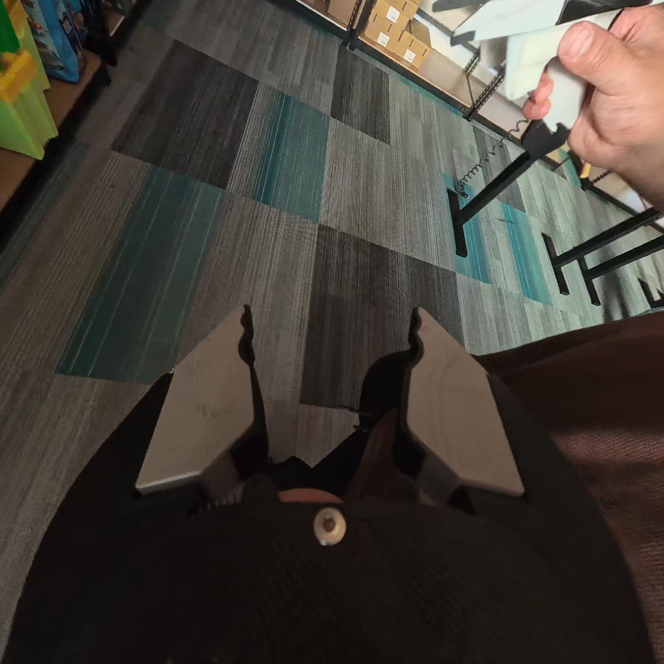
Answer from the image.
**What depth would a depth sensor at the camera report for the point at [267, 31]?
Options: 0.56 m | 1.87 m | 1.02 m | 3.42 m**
1.87 m

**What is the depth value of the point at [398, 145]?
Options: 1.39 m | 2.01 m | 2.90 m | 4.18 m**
2.01 m

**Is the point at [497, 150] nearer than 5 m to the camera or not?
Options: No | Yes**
Yes

